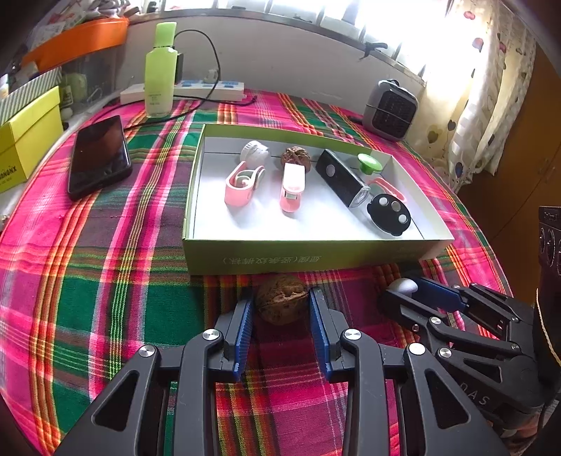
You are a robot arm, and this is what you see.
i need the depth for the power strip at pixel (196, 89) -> Approximately 30.5 centimeters
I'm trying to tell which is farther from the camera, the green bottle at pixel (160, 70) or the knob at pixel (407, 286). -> The green bottle
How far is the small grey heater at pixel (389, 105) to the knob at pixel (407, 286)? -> Approximately 41.6 centimeters
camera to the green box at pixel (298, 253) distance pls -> Approximately 12.4 centimeters
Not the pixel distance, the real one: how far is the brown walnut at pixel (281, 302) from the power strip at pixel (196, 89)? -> Approximately 39.4 centimeters
